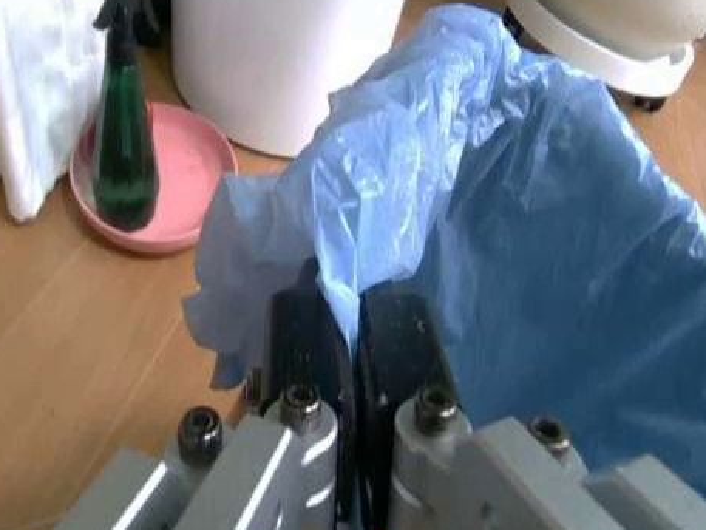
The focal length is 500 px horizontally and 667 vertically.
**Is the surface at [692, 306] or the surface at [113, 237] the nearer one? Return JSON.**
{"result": "surface at [692, 306]"}

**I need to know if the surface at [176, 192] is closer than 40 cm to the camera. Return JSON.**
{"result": false}

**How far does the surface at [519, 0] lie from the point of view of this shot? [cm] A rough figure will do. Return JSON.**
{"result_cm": 112}

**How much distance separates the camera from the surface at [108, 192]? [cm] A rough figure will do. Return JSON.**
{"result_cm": 54}

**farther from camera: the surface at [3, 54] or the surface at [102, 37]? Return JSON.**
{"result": "surface at [102, 37]"}

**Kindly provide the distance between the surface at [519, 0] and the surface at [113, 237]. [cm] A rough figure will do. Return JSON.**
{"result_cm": 94}

